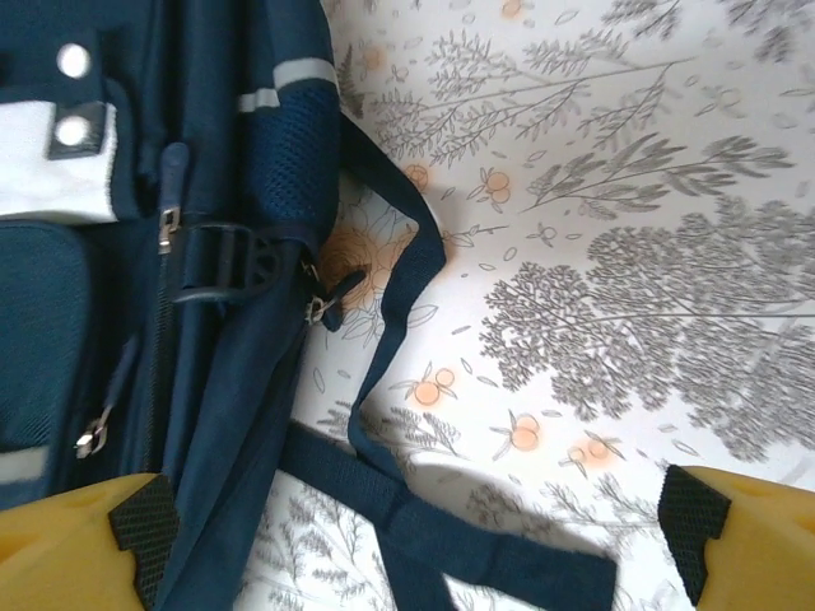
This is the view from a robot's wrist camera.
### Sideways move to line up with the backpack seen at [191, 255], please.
3.2 inches to the left

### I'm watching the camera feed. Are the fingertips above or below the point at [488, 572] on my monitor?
above

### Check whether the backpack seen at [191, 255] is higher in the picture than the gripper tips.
yes

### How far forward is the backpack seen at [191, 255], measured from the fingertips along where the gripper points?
4.0 inches

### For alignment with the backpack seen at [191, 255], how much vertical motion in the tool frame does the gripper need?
0.5 inches up

